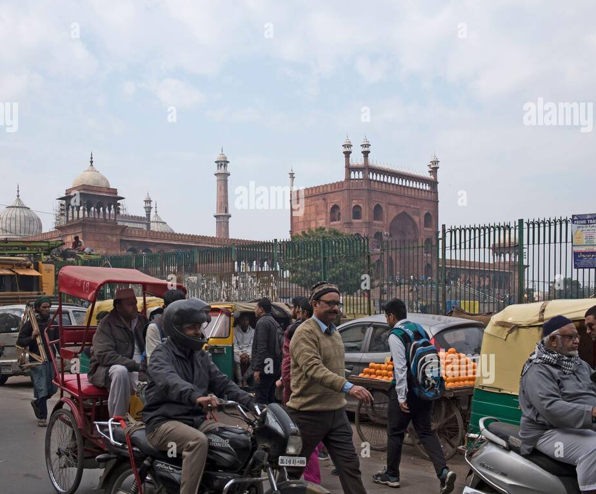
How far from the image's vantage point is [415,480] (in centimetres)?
713

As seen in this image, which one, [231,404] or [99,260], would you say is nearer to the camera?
[231,404]

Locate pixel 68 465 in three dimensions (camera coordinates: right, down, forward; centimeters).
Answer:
(-204, 194, 612)

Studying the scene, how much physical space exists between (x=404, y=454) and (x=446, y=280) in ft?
19.2

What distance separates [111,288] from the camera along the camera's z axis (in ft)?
62.0

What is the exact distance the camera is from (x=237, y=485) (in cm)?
394

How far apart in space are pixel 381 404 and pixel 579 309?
3623 mm

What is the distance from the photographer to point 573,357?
451 centimetres

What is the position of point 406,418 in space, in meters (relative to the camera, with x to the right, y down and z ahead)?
(0.99, 1.57, 6.45)

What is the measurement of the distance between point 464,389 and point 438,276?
20.8ft

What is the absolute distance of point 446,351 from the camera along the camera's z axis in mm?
8397

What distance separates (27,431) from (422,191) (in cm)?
5901

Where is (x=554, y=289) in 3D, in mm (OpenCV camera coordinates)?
(4485, 748, 12383)

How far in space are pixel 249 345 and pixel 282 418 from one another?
290 inches

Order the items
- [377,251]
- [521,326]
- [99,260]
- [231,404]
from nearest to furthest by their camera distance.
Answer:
[231,404] < [521,326] < [377,251] < [99,260]

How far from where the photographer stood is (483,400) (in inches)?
244

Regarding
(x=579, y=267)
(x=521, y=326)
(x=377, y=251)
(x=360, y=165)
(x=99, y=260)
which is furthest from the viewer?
(x=360, y=165)

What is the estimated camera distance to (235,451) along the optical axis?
13.1 feet

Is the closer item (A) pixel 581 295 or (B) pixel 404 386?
(B) pixel 404 386

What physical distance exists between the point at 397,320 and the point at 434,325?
240cm

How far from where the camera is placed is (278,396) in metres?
9.20

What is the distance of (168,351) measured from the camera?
4286mm

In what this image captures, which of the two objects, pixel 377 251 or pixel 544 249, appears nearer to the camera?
pixel 544 249
